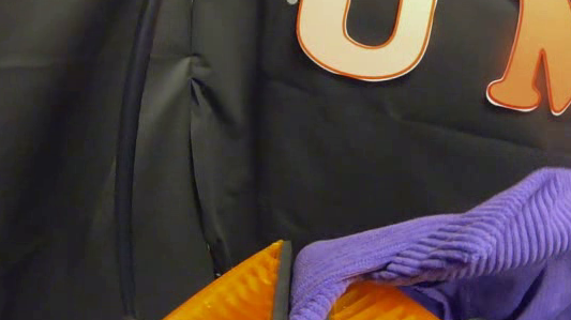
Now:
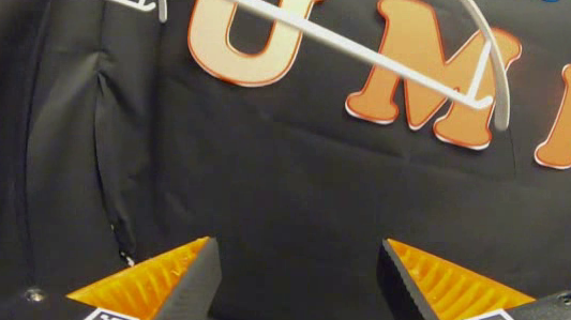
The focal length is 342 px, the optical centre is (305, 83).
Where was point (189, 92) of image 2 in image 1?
[300, 94]
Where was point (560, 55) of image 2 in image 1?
out of view
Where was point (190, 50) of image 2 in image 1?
[300, 46]
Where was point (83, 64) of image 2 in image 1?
[174, 71]
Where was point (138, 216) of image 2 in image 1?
[237, 234]
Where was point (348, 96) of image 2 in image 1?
[489, 84]
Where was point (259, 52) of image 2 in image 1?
[385, 42]
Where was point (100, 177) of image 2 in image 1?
[196, 194]
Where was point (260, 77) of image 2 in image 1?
[388, 70]
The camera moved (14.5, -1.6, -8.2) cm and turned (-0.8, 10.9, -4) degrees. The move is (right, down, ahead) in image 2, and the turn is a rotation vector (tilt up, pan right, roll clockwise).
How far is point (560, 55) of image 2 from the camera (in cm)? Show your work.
Match in image 1: out of view, so can't triangulate
Depth by eye ≈ 63.7 cm
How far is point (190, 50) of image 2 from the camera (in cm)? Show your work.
Match in image 1: (300, 46)
Lens distortion: too large to triangulate
Depth by eye ≈ 82.9 cm
